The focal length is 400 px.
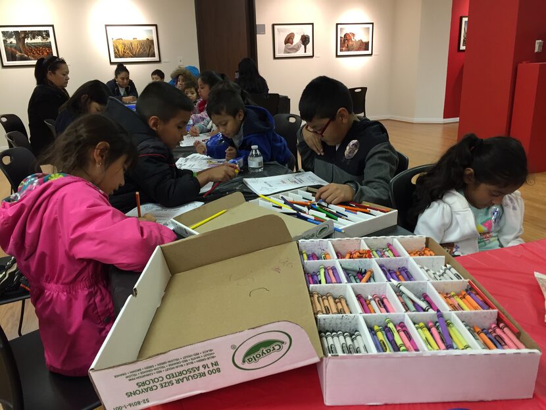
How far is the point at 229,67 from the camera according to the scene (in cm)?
677

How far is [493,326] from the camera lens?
25.8 inches

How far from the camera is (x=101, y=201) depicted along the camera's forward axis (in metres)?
1.01

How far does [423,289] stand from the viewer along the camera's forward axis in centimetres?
76

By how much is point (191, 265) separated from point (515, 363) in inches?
24.1

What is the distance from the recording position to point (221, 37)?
22.1ft

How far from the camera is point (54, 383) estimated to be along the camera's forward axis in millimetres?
1136

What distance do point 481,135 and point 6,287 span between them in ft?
16.5

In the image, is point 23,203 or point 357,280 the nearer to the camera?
point 357,280

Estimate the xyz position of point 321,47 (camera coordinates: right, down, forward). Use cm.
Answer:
(96, -313, 799)

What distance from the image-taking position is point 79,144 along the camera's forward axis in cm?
122

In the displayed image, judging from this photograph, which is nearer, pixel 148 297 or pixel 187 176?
pixel 148 297

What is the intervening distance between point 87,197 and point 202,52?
6.46 m

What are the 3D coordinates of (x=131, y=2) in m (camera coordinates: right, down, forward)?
(-2.30, -3.28, 6.50)

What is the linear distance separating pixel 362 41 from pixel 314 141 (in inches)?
279

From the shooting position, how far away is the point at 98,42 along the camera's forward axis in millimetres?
6496

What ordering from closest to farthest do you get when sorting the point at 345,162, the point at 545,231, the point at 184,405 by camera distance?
the point at 184,405, the point at 345,162, the point at 545,231

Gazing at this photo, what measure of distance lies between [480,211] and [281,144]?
1.16 m

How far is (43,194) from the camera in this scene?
1.00 meters

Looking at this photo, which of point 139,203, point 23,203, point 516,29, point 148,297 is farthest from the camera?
point 516,29

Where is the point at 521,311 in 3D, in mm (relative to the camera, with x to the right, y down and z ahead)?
(517, 221, 833)

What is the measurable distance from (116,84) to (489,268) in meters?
6.17

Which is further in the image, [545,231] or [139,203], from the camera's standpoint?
[545,231]
